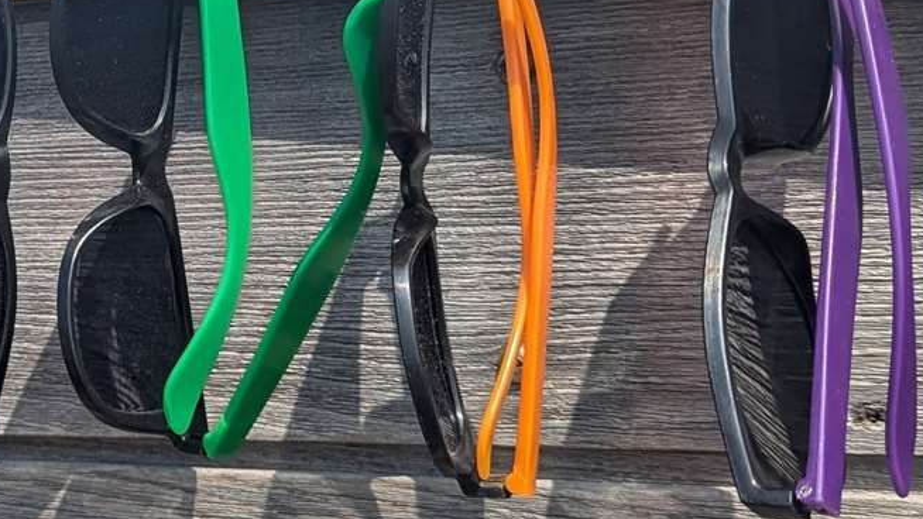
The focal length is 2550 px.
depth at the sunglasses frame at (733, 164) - 20.2 inches
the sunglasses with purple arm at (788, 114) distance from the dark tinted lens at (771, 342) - 1.9 inches
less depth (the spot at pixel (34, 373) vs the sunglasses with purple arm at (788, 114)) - the sunglasses with purple arm at (788, 114)
